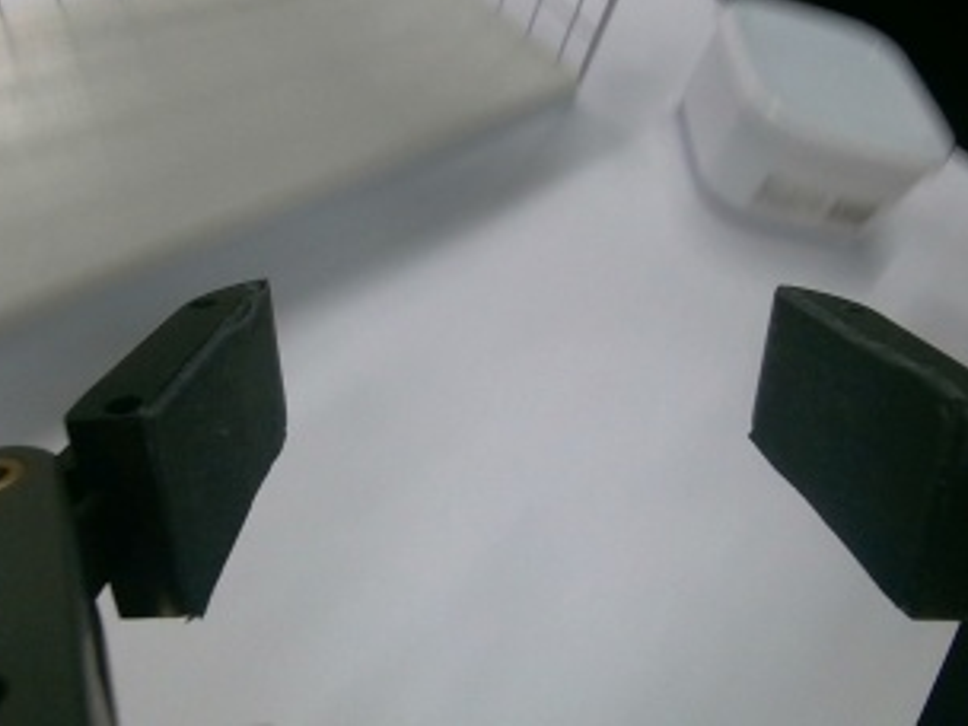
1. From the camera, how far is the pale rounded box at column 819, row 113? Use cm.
32.3 cm.
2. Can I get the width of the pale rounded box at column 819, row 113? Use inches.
5.1 in.
